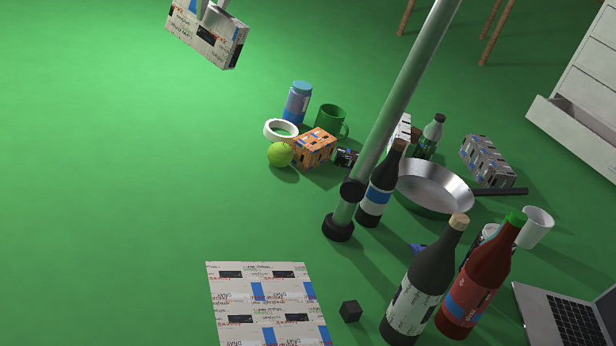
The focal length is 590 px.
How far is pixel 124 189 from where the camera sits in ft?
4.168

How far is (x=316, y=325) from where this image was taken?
3.648ft

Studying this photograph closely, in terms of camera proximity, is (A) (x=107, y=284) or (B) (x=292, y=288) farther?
(B) (x=292, y=288)

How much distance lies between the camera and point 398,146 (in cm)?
129.1

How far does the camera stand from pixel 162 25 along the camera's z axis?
1.999 m

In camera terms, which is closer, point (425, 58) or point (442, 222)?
point (425, 58)

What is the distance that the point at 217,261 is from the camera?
1.174 m

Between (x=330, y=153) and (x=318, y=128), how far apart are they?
7.6 centimetres

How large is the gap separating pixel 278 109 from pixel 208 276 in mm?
734

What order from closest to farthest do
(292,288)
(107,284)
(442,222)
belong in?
(107,284)
(292,288)
(442,222)

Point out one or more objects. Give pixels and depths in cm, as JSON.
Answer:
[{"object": "block", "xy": [350, 311], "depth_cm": 112.5}, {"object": "bottle", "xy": [430, 138], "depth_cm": 164.1}]

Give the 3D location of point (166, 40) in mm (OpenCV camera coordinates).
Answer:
(-462, -431, 1914)

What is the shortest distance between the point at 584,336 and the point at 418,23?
1.873 metres

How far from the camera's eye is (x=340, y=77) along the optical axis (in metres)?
2.063

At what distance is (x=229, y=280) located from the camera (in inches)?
44.97

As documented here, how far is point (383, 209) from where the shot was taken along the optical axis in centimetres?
138.0

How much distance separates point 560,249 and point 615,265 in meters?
0.158

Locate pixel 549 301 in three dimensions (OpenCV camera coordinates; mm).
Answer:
(547, 291, 1348)
